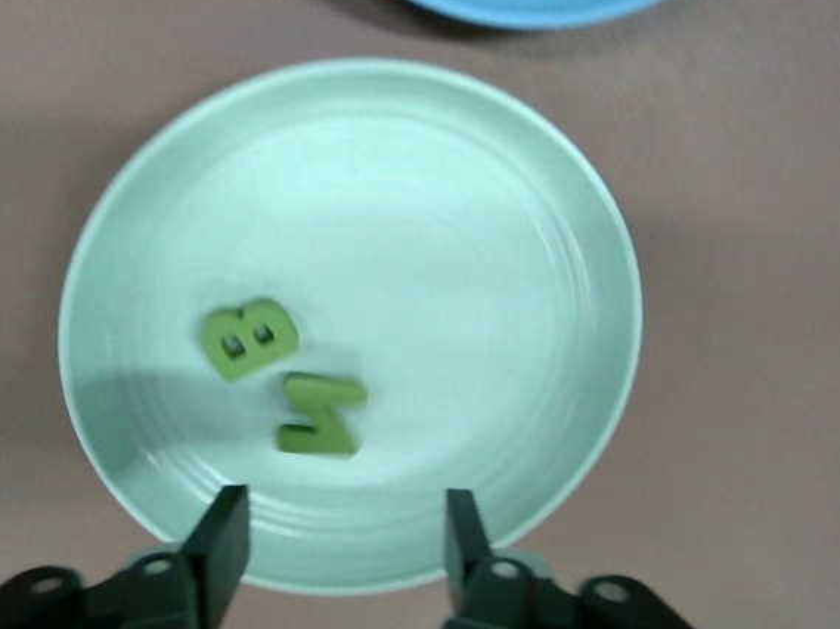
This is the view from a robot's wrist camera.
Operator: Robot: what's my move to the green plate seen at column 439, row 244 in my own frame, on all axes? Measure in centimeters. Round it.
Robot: 3 to the right, 8 up, 5 forward
